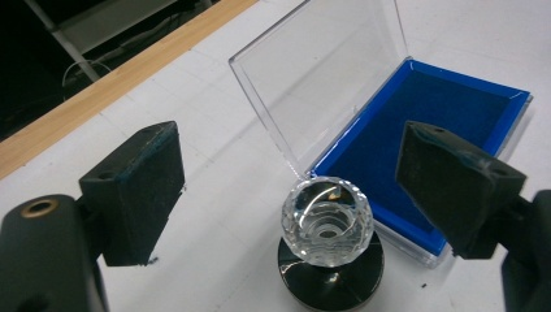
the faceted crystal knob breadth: 33 mm.
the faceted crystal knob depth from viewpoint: 109 mm.
